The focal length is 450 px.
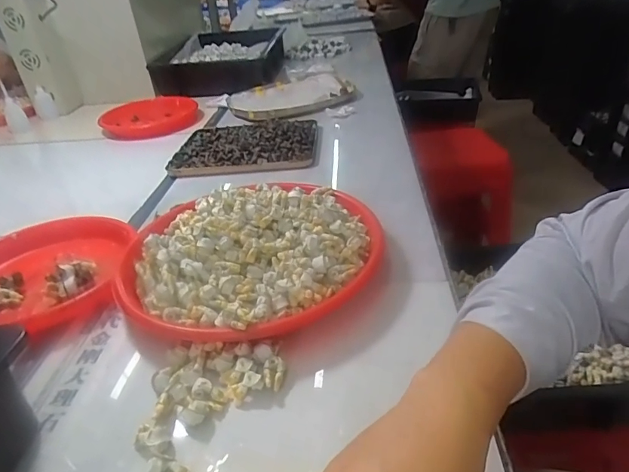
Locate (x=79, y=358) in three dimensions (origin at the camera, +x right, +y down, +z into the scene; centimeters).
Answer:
(-22.5, 11.7, 43.0)

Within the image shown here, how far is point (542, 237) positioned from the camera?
13.92 inches

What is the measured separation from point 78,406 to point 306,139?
576 millimetres

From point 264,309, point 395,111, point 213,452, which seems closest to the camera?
point 213,452

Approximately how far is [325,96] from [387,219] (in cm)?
64.5

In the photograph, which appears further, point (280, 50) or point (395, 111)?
point (280, 50)

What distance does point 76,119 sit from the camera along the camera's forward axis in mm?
1188

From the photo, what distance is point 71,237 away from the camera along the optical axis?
593 millimetres

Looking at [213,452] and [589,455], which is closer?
[213,452]

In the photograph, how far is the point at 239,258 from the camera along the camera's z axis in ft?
1.560

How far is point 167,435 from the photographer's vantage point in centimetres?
33.7

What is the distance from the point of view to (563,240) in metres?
0.337

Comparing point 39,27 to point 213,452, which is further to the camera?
point 39,27

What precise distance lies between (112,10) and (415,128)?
94.9cm

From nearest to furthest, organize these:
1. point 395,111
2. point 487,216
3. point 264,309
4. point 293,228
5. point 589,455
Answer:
1. point 264,309
2. point 293,228
3. point 589,455
4. point 395,111
5. point 487,216

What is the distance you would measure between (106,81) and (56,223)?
91.1 cm

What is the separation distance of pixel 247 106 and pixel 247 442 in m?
0.948

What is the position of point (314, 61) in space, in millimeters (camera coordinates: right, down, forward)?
(1, -517, 1329)

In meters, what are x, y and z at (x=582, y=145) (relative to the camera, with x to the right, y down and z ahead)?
(1.391, -0.471, 2.330)

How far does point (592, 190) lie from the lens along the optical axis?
2.297m

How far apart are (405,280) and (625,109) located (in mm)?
2114

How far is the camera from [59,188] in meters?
1.401

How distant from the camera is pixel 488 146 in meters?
1.461
